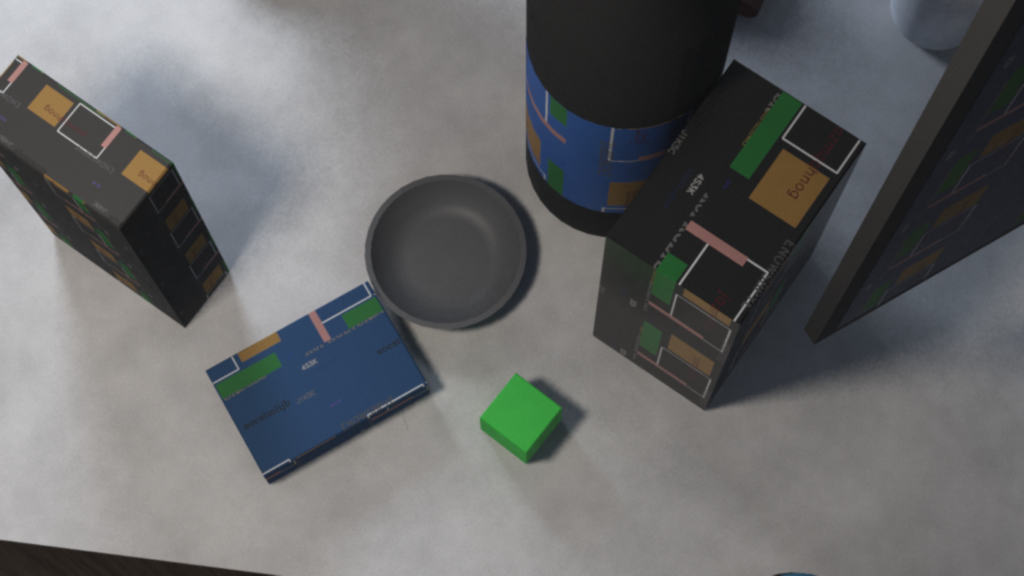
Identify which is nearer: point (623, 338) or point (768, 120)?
point (768, 120)

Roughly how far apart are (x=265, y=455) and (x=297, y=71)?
8.14 inches

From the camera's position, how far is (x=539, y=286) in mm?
971

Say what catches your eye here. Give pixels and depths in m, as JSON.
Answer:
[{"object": "bowl", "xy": [445, 251], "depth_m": 0.972}]

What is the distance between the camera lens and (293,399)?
0.93 m

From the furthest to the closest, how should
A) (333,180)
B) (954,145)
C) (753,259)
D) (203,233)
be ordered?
(333,180)
(203,233)
(753,259)
(954,145)

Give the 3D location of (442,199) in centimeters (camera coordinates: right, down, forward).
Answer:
(-3.5, -4.5, 97.6)

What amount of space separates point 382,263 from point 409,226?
0.03 meters

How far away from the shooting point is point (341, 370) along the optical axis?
0.94 m

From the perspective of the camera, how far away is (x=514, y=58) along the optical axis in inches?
39.53

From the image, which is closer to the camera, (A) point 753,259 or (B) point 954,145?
(B) point 954,145

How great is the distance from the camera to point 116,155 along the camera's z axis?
0.82m

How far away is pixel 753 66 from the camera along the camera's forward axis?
1.00m

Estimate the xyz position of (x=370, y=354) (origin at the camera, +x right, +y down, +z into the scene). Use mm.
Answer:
(-69, 32, 939)

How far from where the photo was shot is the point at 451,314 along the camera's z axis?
958 millimetres

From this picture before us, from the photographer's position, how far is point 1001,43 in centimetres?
51.8

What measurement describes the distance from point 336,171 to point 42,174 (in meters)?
0.20

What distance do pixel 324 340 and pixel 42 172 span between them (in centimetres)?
18.1
